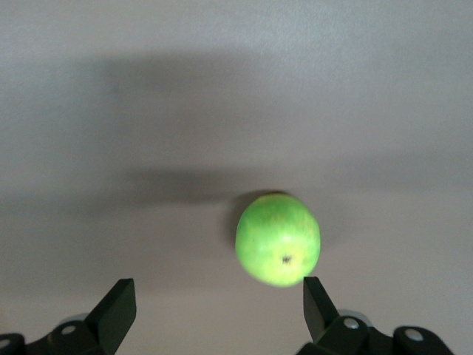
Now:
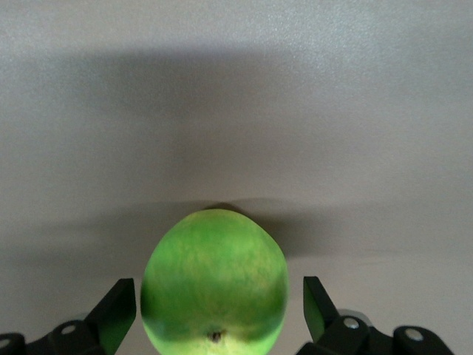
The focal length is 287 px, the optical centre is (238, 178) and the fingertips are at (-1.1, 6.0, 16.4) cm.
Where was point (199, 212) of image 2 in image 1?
[267, 195]
